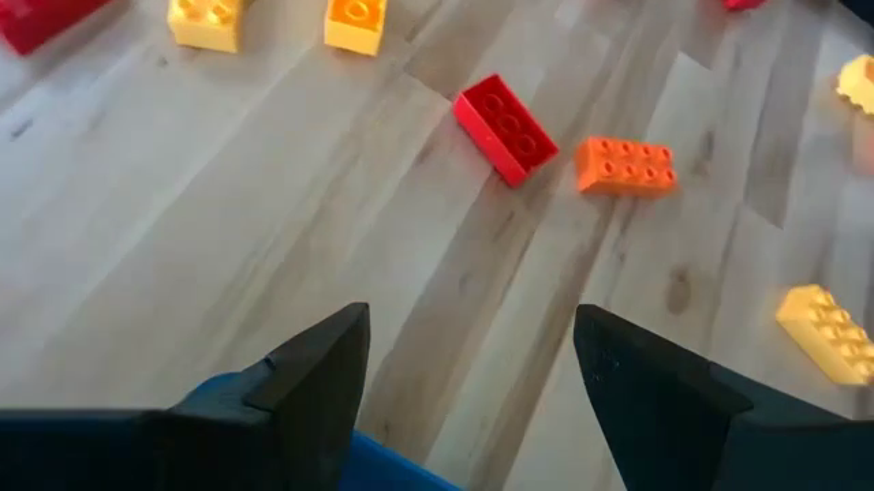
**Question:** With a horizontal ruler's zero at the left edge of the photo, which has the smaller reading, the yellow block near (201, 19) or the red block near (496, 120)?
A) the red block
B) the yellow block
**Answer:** B) the yellow block

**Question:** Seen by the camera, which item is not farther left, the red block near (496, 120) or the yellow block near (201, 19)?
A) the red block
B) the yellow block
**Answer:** A) the red block

